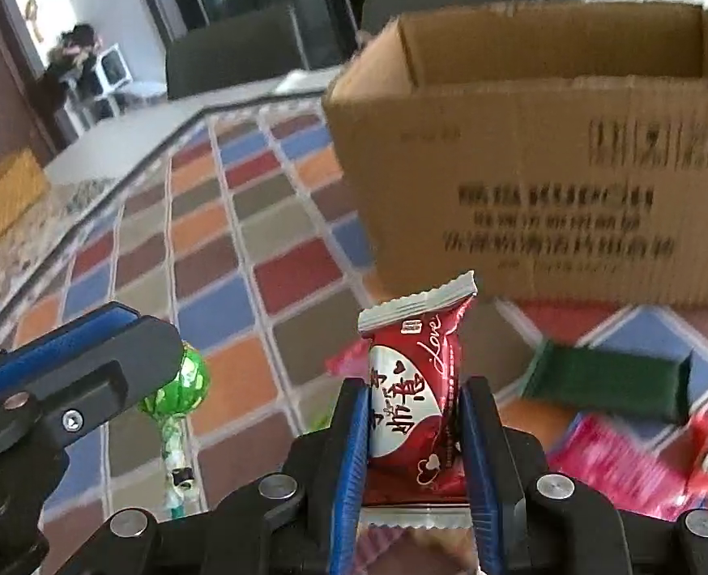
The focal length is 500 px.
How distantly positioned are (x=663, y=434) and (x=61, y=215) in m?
0.83

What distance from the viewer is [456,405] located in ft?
0.36

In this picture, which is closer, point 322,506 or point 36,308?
point 322,506

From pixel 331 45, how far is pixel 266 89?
3.415 ft

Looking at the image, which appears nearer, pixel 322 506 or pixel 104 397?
pixel 322 506

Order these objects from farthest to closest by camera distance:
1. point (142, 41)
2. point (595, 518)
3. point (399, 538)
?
point (142, 41)
point (399, 538)
point (595, 518)

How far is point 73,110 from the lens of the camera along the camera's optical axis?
2.00 m

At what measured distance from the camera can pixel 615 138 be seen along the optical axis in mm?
195

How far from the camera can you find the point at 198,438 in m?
0.31

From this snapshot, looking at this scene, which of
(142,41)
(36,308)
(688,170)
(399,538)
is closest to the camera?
(688,170)

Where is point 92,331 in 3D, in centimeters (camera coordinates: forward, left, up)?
(11.4, 6.6, -1.2)

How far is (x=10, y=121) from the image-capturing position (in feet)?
6.11

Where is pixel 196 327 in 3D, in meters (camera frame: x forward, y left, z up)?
(0.389, 0.127, -0.033)

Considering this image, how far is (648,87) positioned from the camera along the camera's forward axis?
170mm

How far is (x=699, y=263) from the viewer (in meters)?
0.23

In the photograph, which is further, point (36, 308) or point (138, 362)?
point (36, 308)

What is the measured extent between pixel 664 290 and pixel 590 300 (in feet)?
0.15

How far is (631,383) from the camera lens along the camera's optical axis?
224mm

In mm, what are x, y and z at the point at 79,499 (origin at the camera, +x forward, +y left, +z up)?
(296, 200, -152)

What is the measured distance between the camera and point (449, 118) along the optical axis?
0.728 ft

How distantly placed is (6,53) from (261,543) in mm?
2580

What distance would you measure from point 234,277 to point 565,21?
0.33m

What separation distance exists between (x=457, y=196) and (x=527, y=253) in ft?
0.18
